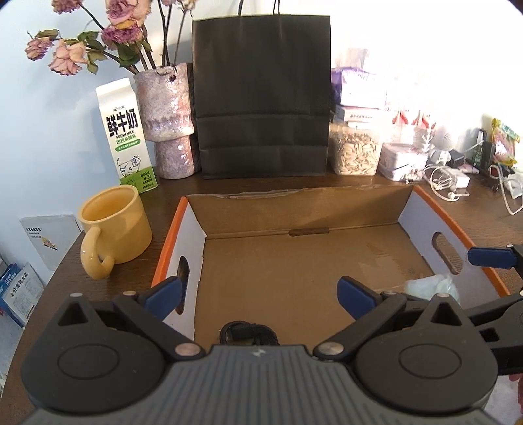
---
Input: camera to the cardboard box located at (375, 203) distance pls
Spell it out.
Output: Three hundred nineteen millimetres.
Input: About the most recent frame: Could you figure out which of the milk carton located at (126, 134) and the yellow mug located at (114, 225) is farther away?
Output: The milk carton.
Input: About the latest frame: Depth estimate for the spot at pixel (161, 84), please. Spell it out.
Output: Three hundred seventy-one millimetres.
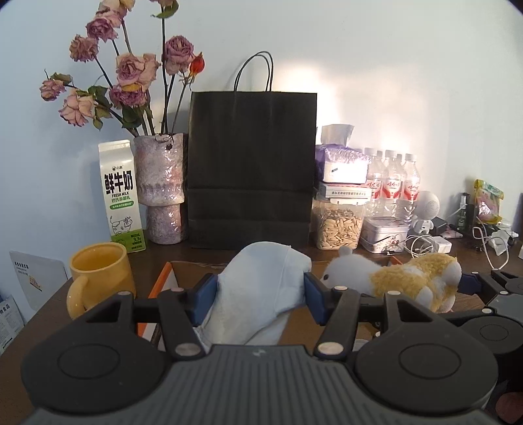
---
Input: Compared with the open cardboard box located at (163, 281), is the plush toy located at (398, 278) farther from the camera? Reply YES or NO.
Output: NO.
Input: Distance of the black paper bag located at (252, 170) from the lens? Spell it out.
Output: Four hundred seventy millimetres.
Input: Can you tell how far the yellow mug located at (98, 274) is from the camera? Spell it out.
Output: Two hundred fifty-nine millimetres.
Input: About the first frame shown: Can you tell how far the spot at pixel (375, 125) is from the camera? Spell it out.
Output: Three hundred ninety-five millimetres.
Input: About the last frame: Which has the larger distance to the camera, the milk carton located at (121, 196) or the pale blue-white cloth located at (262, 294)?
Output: The milk carton.
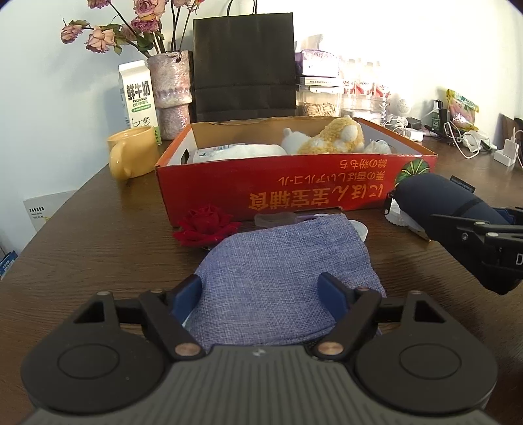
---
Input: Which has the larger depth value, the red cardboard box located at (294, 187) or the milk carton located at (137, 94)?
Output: The milk carton.
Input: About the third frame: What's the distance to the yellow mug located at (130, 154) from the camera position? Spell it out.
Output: Three hundred sixty-three millimetres.
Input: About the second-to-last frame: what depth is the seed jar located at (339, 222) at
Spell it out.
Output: Four hundred ninety-two millimetres.
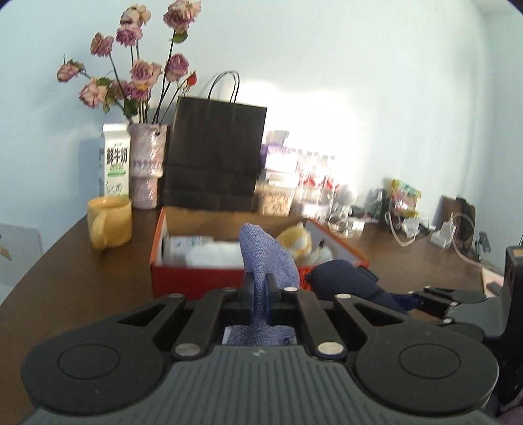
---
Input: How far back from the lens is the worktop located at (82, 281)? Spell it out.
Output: Two hundred ninety millimetres.
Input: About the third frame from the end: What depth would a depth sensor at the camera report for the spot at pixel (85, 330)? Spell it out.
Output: Fifty-six millimetres.
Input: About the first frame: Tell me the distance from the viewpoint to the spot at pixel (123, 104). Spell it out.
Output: Three hundred fifty-four millimetres.
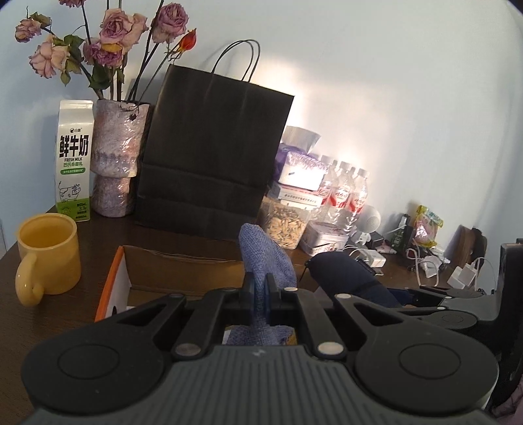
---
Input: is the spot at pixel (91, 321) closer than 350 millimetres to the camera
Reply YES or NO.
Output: YES.
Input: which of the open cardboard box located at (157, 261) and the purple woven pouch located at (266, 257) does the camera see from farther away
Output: The open cardboard box.
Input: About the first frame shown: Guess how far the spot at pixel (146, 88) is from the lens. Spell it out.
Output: Three hundred seventy-two millimetres.
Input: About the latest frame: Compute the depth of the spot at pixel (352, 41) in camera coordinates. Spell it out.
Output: Four hundred eighty-eight millimetres.
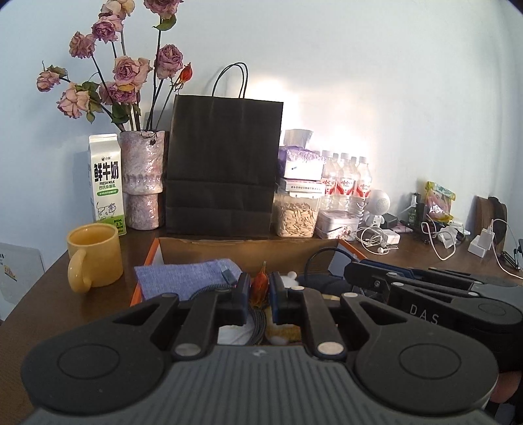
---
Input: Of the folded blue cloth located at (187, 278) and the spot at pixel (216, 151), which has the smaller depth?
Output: The folded blue cloth located at (187, 278).
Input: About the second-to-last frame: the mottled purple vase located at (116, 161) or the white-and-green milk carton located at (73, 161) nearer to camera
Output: The white-and-green milk carton.
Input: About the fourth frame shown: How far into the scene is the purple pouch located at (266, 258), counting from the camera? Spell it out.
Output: One hundred fifty-five millimetres.
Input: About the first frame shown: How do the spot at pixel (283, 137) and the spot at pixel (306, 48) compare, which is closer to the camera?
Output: The spot at pixel (306, 48).
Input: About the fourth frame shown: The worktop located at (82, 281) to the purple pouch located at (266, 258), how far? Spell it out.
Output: Three hundred fourteen millimetres.
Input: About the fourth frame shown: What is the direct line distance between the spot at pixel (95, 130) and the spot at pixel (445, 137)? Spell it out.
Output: One thousand five hundred forty-two millimetres.
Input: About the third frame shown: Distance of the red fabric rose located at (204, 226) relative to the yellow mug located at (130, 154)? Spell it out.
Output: Two hundred sixty millimetres.
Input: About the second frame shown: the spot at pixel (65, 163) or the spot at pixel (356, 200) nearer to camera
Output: The spot at pixel (356, 200).
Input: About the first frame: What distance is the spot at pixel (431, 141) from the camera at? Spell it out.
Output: Five hundred four millimetres.
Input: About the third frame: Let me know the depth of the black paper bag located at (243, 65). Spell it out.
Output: Five hundred thirteen millimetres.
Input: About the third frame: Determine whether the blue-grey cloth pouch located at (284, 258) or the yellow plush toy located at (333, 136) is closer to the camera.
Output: The blue-grey cloth pouch.
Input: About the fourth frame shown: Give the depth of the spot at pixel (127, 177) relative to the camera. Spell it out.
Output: Five hundred sixty-eight millimetres.
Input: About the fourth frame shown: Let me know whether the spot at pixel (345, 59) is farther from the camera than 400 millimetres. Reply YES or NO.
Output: YES.
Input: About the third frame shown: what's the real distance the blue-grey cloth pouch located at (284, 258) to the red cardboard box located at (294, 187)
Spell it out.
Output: Ninety-eight millimetres.
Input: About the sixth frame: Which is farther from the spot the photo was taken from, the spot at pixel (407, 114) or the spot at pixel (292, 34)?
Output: The spot at pixel (407, 114).
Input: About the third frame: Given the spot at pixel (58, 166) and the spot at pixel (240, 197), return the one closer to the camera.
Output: The spot at pixel (240, 197).
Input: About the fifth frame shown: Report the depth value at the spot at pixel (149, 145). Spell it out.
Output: Four hundred thirteen millimetres.
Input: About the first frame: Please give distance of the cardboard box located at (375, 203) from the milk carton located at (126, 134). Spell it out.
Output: Four hundred thirty-seven millimetres.
